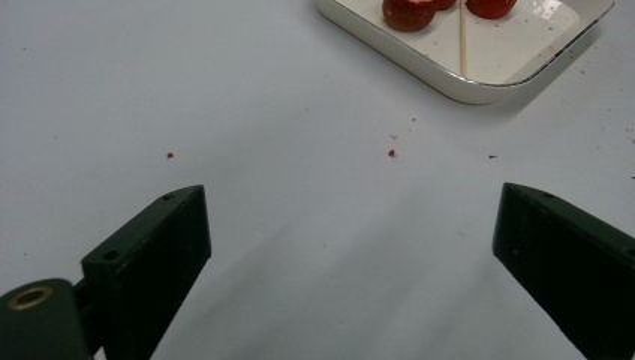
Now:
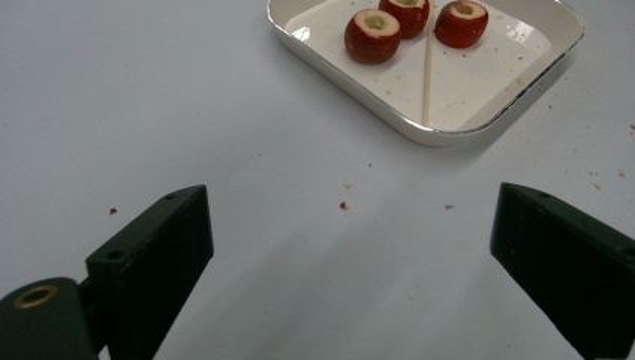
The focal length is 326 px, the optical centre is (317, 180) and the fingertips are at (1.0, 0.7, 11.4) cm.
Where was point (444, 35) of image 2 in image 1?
[477, 6]
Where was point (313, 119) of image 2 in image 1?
[356, 78]
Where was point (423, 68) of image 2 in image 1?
[458, 35]
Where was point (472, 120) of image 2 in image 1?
[509, 80]
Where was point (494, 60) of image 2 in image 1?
[526, 30]
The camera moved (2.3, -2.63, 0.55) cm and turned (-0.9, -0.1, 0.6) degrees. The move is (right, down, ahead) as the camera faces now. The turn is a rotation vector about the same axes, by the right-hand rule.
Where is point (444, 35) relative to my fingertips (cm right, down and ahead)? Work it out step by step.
Match in image 1: (477, 6)
Lens distortion: small
Without the rotation = (477, 6) rotated by (0.9, 0.1, -0.6) degrees = (477, -2)
Shift in y = -2 − 35 = -37 px
Pixels from centre = -2 − 180 = -182 px
Depth = (focal length × move down − pixels from centre × move ahead) ÷ shift = (326 × (-2.63) − (-182) × 0.55) ÷ (-37) = (-857.38 − (-100.1)) ÷ (-37) = -757.28 ÷ (-37) = 20.5 cm
Right of the camera = (x − centre x) × depth ÷ focal length = (444 − 317) × 20.5 ÷ 326 = 8.0 cm
Down from the camera = (y − centre y) × depth ÷ focal length = (35 − 180) × 20.5 ÷ 326 = -9.1 cm
Offset = (right, down, depth) − fingertips = (8.0, -9.1, 20.5) − (1.0, 0.7, 11.4) = (7.0, -9.8, 9.1) cm
Between the fingers? no
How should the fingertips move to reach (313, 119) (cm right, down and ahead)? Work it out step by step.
Match in image 1: (356, 78)
Lens distortion: small
Without the rotation = (356, 78) rotated by (0.9, 0.1, -0.6) degrees = (356, 72)
Shift in y = 72 − 119 = -47 px
Pixels from centre = 72 − 180 = -108 px
Depth = (focal length × move down − pixels from centre × move ahead) ÷ shift = (326 × (-2.63) − (-108) × 0.55) ÷ (-47) = (-857.38 − (-59.4)) ÷ (-47) = -797.98 ÷ (-47) = 17.0 cm
Right of the camera = (x − centre x) × depth ÷ focal length = (313 − 317) × 17.0 ÷ 326 = -0.2 cm
Down from the camera = (y − centre y) × depth ÷ focal length = (119 − 180) × 17.0 ÷ 326 = -3.2 cm
Offset = (right, down, depth) − fingertips = (-0.2, -3.2, 17.0) − (1.0, 0.7, 11.4) = (-1.2, -3.9, 5.6) cm
Between the fingers? no
